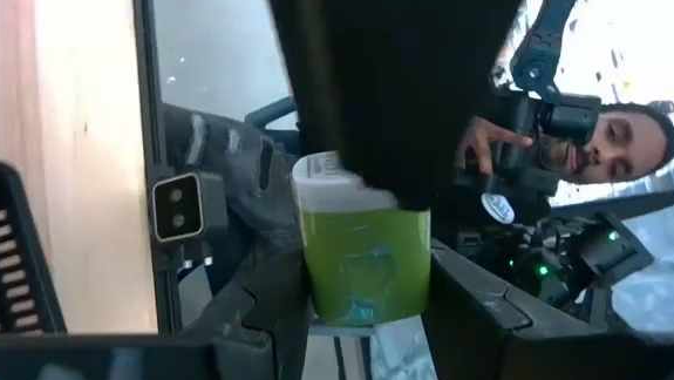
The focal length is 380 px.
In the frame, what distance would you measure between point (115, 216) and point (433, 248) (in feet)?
0.767

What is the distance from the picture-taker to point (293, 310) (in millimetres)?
74

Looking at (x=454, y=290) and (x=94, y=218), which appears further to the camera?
(x=94, y=218)

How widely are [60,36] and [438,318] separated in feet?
0.959

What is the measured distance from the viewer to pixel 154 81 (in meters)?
0.305

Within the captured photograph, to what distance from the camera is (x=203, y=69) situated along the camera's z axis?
1.535 meters

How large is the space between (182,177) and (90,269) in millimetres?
79

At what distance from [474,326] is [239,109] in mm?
1718

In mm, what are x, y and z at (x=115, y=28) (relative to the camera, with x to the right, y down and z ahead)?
(-170, -124, 284)

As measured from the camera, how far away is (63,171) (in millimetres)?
229

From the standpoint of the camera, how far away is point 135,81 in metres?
0.290

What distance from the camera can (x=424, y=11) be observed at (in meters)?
0.038

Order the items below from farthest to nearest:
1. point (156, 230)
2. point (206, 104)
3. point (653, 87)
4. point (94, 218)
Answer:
point (653, 87), point (206, 104), point (156, 230), point (94, 218)

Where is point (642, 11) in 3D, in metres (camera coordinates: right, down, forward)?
(2.086, -1.220, 2.599)

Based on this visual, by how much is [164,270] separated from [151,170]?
0.247 ft

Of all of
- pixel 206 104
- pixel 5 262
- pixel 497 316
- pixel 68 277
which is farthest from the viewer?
pixel 206 104

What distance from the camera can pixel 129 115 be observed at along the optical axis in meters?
0.279

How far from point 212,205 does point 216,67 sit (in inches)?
59.40

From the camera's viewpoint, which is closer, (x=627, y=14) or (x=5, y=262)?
(x=5, y=262)

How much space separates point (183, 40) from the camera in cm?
147.0

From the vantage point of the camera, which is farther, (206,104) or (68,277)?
(206,104)

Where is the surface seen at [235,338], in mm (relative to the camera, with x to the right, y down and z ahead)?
(-15, 22, 56)

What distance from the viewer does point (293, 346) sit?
0.248 ft
